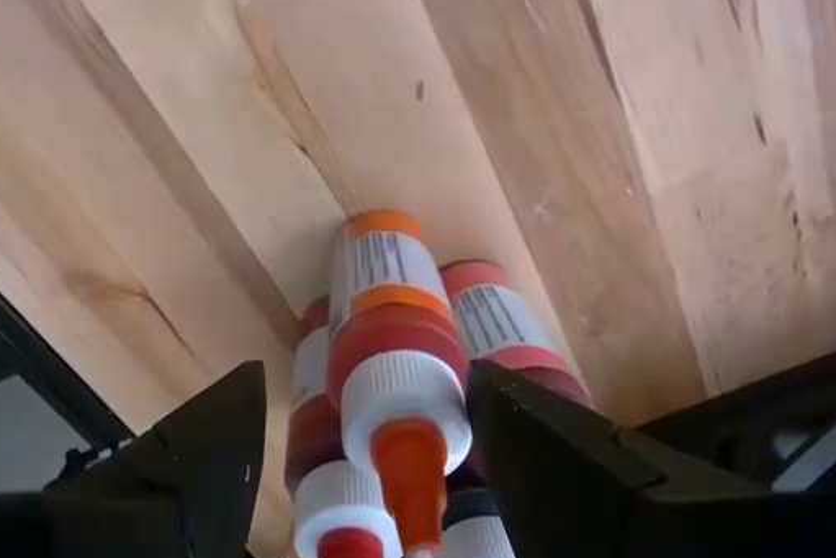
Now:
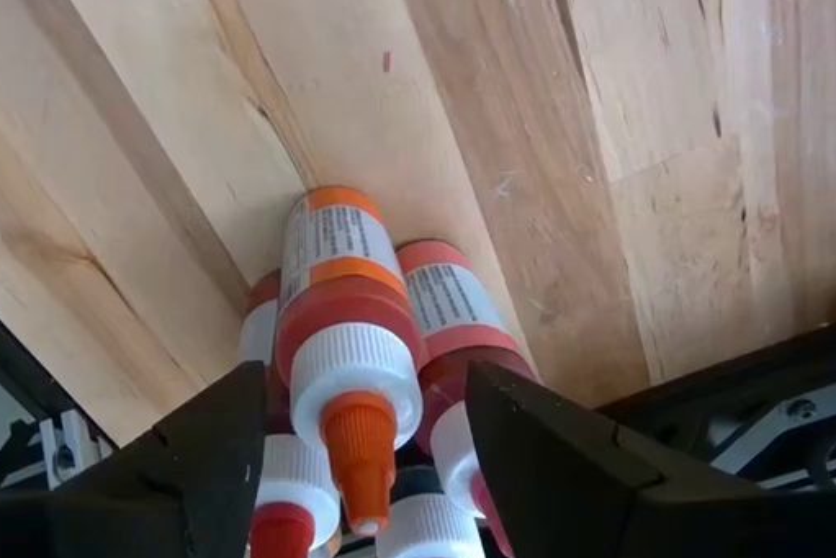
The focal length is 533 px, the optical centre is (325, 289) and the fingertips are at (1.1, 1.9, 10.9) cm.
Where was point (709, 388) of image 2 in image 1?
[771, 398]
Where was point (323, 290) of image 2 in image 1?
[366, 319]
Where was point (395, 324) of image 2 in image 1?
[439, 350]
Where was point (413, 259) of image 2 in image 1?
[456, 281]
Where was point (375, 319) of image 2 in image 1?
[419, 346]
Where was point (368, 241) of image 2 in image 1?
[406, 267]
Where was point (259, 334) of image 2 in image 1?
[312, 364]
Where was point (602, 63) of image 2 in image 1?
[636, 78]
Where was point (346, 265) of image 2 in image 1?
[386, 293]
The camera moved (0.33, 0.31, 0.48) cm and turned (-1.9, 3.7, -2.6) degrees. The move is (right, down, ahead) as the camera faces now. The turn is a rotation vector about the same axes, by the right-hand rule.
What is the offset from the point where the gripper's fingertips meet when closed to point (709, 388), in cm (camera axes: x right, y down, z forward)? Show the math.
In image 1: (771, 398)
Lens distortion: small
With the camera's turn undone = (771, 398) rotated by (1.9, -3.7, 2.6) degrees = (708, 393)
Disparity in y = 393 − 388 = 5 px, too small to triangulate
Depth by eye ≈ 21.6 cm
Right of the camera ≈ 15.8 cm
Down from the camera ≈ 4.1 cm
Offset = (right, down, depth) − fingertips = (15.8, 4.1, 21.6) − (1.1, 1.9, 10.9) = (14.7, 2.2, 10.7) cm
Between the fingers? no
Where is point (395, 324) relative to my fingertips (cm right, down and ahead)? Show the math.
In image 1: (439, 350)
Lens distortion: small
With the camera's turn undone = (439, 350) rotated by (1.9, -3.7, 2.6) degrees = (401, 336)
Disparity in y = 336 − 324 = 12 px
Pixels from centre = 336 − 289 = 47 px
Depth = (focal length × move down − pixels from centre × move ahead) ÷ disparity = (533 × 0.31 − 47 × 0.48) ÷ 12 = (165.23 − 22.56) ÷ 12 = 142.67 ÷ 12 = 11.9 cm
Right of the camera = (x − centre x) × depth ÷ focal length = (395 − 325) × 11.9 ÷ 533 = 1.6 cm
Down from the camera = (y − centre y) × depth ÷ focal length = (324 − 289) × 11.9 ÷ 533 = 0.8 cm
Offset = (right, down, depth) − fingertips = (1.6, 0.8, 11.9) − (1.1, 1.9, 10.9) = (0.5, -1.1, 1.0) cm
Between the fingers? maybe
